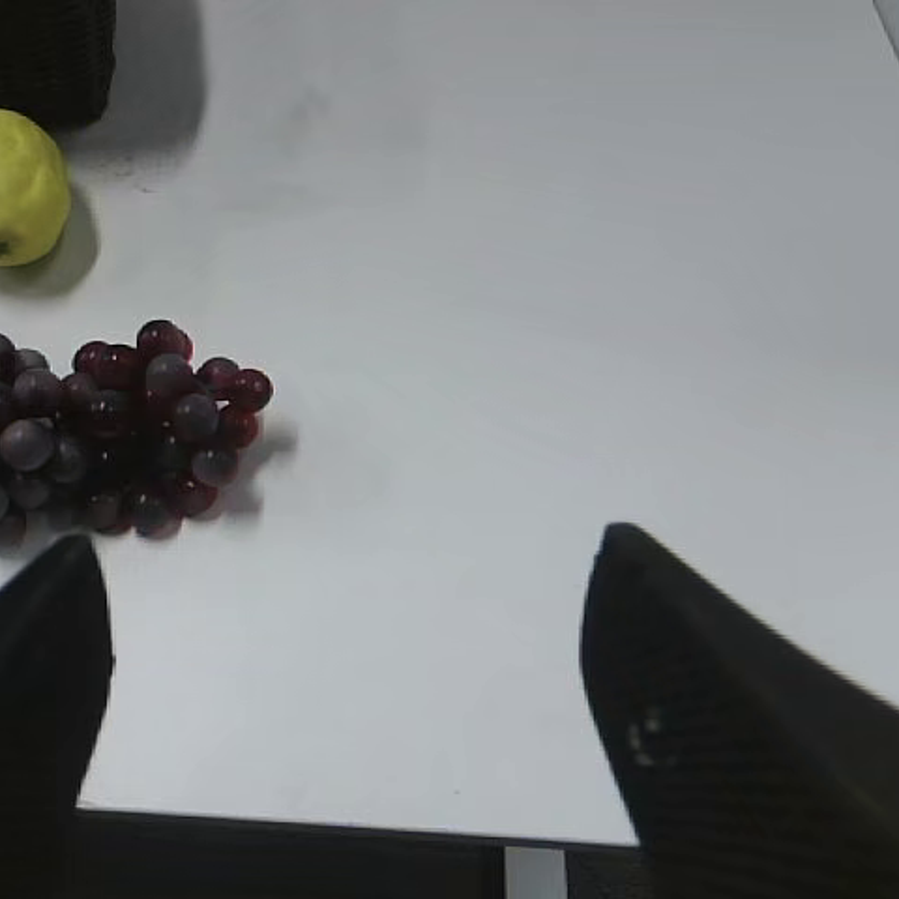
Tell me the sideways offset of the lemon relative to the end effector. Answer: left by 0.150 m
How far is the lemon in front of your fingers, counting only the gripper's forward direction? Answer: 0.322 m
